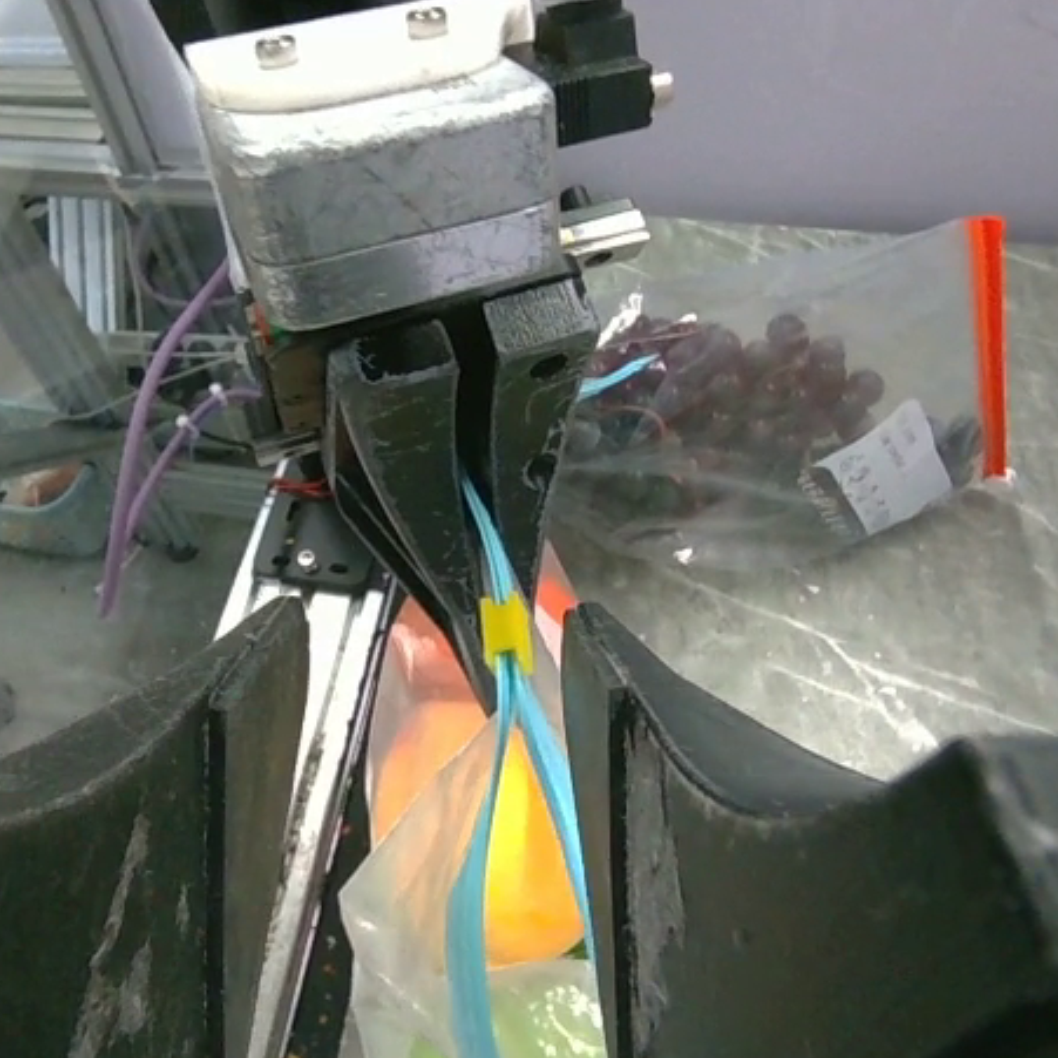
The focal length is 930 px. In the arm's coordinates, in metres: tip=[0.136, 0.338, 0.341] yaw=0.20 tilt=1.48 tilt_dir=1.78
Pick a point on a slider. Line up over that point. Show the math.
Slider: pixel (507, 632)
Going straight down, the gripper lands at: (500, 947)
Gap right in the image ≈ 0.008 m
Gap up in the image ≈ 0.010 m
Image right, in the arm's axes = (cos(yaw), sin(yaw)) = (cos(0.20), sin(0.20)) = (0.980, 0.199)
Image up, in the arm's axes = (-sin(yaw), cos(yaw)) = (-0.199, 0.980)
Move = gap right × image right + gap up × image up = 0.008 × (0.980, 0.199) + 0.010 × (-0.199, 0.980) = (0.006, 0.011) m
Target = tip + move = (0.136, 0.338) + (0.006, 0.011) = (0.142, 0.349) m
Length of the move = √(0.006² + 0.011²) = 0.013 m
Lined up already (within 0.02 m)? 0.013 < 0.02, so yes
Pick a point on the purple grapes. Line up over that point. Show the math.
Purple grapes: pixel (733, 385)
Going straight down, the gripper lands at: (500, 947)
Gap right in the image ≈ 0.116 m
Gap up in the image ≈ 0.226 m
Image right, in the arm's axes = (cos(yaw), sin(yaw)) = (cos(0.20), sin(0.20)) = (0.980, 0.199)
Image up, in the arm's axes = (-sin(yaw), cos(yaw)) = (-0.199, 0.980)
Move = gap right × image right + gap up × image up = 0.116 × (0.980, 0.199) + 0.226 × (-0.199, 0.980) = (0.069, 0.245) m
Target = tip + move = (0.136, 0.338) + (0.069, 0.245) = (0.205, 0.583) m
Length of the move = √(0.069² + 0.245²) = 0.255 m
Lined up already (within 0.02 m)? 0.255 ≥ 0.02, so no
